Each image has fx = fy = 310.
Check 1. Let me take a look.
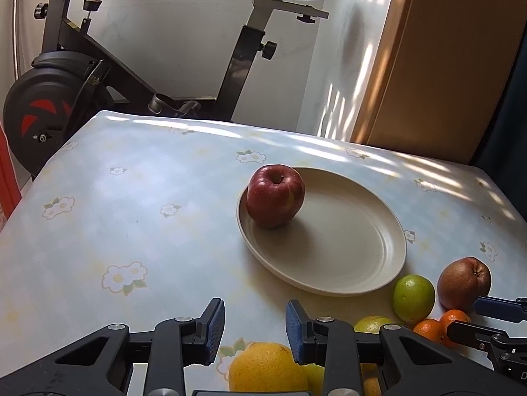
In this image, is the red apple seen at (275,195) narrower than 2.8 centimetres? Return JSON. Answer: {"result": false}
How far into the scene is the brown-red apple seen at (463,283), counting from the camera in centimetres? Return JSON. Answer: {"result_cm": 26.4}
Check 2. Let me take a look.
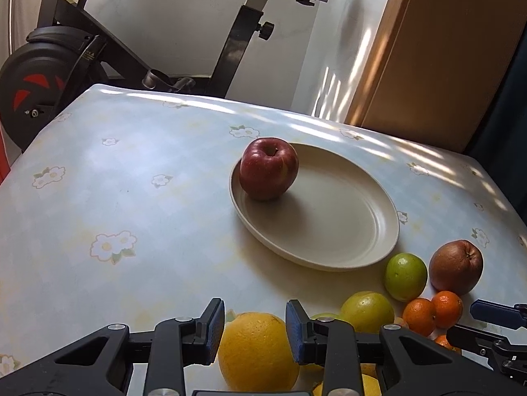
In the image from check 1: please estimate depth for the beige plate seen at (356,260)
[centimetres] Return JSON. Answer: {"result_cm": 32.5}
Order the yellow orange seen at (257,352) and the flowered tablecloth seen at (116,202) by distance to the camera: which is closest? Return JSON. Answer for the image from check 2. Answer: {"result": "yellow orange"}
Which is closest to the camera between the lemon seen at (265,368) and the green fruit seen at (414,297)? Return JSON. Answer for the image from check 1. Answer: {"result": "lemon"}
